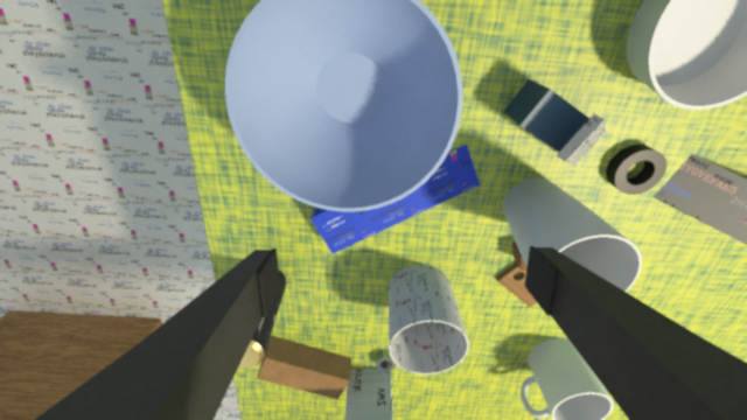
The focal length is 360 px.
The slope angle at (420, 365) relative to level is 89°.
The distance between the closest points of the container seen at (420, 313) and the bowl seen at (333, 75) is 15 centimetres.
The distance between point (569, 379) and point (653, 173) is 32 centimetres.
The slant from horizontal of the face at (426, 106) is 56°.
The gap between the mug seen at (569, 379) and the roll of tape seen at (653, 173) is 28 centimetres.
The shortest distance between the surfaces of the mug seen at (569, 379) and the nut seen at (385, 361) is 21 centimetres.
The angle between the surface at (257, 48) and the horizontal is 62°.
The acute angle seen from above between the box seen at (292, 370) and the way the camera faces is 67°.
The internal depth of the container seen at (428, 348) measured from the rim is 10 centimetres.
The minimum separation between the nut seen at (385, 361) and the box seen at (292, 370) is 4 centimetres.
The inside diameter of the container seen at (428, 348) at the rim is 9 centimetres.
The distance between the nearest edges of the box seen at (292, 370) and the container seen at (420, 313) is 14 centimetres.
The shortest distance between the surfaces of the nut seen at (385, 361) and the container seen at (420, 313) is 10 centimetres.
